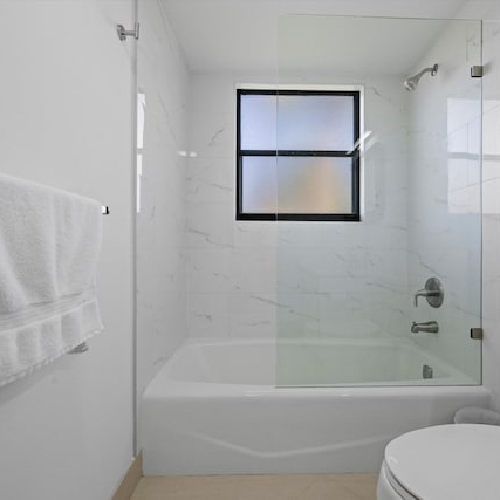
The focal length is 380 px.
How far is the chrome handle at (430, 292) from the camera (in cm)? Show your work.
Edges: (434, 276), (434, 308)
Real size: about 16.1 cm
Size in pixels = 308 - 276 = 32 px
Depth = focal length * real size / size in pixels = 380 * 16.1 / 32 = 191.2 cm
